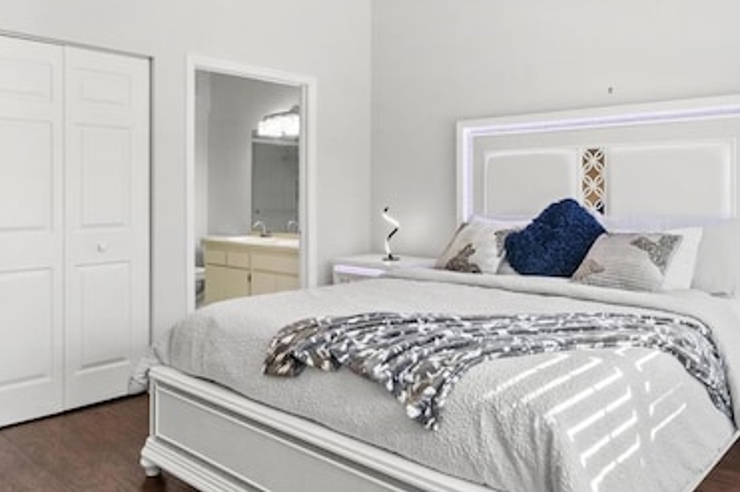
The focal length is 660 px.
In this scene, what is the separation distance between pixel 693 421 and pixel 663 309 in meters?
0.58

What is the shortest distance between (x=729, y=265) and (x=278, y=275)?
10.8ft

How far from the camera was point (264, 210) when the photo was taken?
21.3 feet

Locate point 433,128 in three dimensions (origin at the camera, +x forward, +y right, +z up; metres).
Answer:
(4.74, 0.48, 0.86)

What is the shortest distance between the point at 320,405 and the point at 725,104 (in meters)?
2.55

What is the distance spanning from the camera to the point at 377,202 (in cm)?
518

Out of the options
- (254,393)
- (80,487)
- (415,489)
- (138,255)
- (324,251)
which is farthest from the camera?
(324,251)

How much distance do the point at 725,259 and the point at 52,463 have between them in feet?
10.5

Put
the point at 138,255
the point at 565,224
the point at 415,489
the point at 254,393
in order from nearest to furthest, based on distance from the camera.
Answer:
the point at 415,489
the point at 254,393
the point at 565,224
the point at 138,255

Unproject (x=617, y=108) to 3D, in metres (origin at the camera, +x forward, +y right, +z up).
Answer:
(3.61, 1.43, 0.79)

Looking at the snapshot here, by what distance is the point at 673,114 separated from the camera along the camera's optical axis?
3388 millimetres

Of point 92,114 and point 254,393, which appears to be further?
point 92,114

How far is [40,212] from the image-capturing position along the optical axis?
3.72 m

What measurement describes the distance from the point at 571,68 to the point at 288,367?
2697 millimetres

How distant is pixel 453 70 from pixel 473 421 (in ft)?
11.0

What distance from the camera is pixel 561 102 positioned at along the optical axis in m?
3.95

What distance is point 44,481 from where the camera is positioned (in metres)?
2.98

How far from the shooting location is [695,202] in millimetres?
3331

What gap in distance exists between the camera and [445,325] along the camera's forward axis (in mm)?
2252

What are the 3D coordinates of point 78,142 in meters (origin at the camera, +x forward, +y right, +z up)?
(3.80, -1.55, 0.57)

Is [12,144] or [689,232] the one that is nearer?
[689,232]

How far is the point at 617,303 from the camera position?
8.71ft

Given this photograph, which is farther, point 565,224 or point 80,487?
point 565,224
